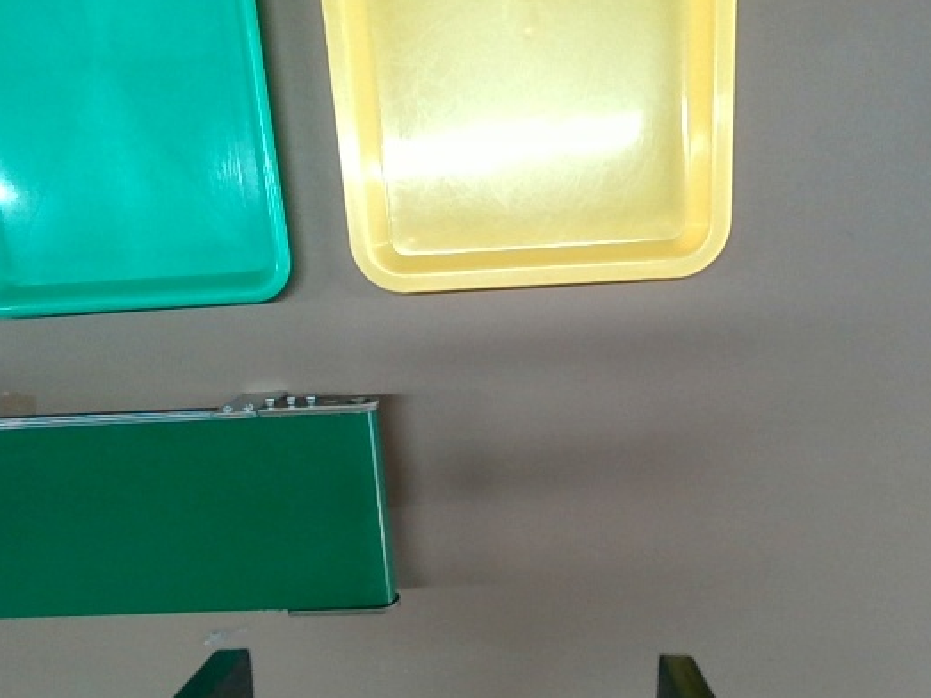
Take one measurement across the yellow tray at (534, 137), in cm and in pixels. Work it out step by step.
Real size ~ 26.4 cm
Edge pixels: (340, 141), (730, 141)
Size in pixels = 730 - 340 = 390 px
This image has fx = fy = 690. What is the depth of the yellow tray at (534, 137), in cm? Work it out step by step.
Distance = focal length * real size / size in pixels = 690 * 26.4 / 390 = 46.7 cm
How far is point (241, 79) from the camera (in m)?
0.481
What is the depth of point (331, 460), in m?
0.485
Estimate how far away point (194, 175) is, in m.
0.499
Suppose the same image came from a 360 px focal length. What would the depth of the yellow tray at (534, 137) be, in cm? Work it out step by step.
Distance = focal length * real size / size in pixels = 360 * 26.4 / 390 = 24.4 cm
